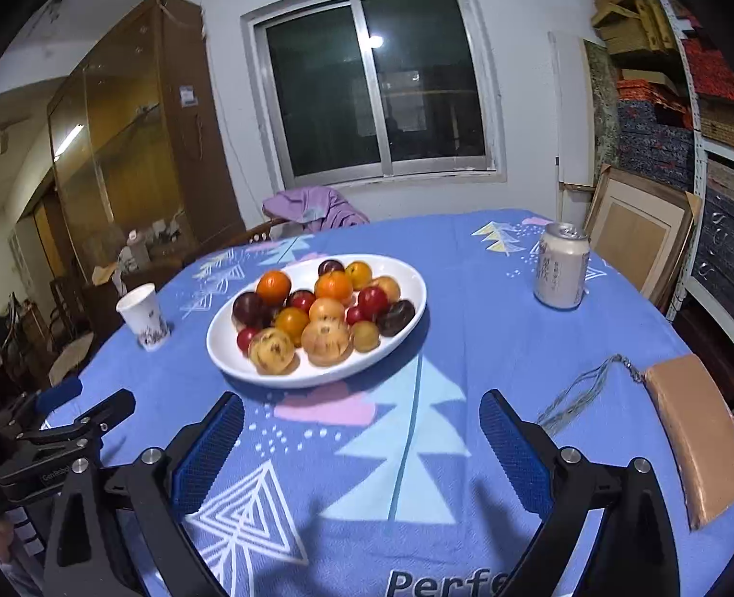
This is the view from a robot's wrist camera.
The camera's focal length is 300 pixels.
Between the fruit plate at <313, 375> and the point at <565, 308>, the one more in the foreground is the fruit plate at <313, 375>.
